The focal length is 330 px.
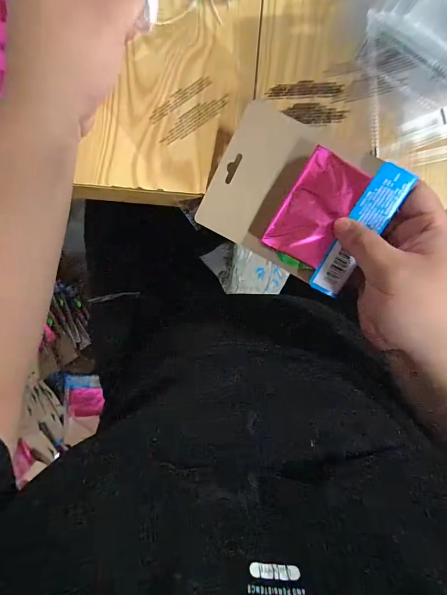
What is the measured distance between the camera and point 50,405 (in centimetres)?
72.5

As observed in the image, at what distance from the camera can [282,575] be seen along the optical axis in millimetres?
180

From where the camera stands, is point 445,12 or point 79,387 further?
point 79,387

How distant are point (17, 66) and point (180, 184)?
13.9 cm

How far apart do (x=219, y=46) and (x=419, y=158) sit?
0.21m

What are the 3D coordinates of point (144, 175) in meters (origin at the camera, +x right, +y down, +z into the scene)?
(-0.074, -0.114, 0.307)

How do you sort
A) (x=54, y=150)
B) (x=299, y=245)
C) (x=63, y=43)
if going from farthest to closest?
(x=299, y=245) > (x=54, y=150) > (x=63, y=43)

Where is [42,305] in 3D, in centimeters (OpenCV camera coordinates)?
(-16.6, 0.7, 30.2)

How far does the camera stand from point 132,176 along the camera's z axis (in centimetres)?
30.7

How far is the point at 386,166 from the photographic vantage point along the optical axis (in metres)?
0.25

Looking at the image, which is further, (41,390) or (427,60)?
(41,390)

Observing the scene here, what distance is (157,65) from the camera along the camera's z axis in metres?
0.31

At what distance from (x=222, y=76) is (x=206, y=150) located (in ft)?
0.24

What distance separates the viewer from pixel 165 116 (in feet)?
1.02

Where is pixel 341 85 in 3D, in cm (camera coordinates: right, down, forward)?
(10.9, -19.6, 30.6)

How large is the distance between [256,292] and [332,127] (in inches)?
29.44

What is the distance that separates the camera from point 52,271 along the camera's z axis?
29.9cm

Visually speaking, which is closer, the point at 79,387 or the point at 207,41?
the point at 207,41

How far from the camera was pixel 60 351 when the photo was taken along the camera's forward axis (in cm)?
70.1

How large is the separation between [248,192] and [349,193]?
3.37 inches

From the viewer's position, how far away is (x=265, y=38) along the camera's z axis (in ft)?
1.02

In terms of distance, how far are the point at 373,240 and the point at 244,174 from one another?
12.5 centimetres

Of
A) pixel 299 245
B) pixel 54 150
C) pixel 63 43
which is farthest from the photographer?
pixel 299 245
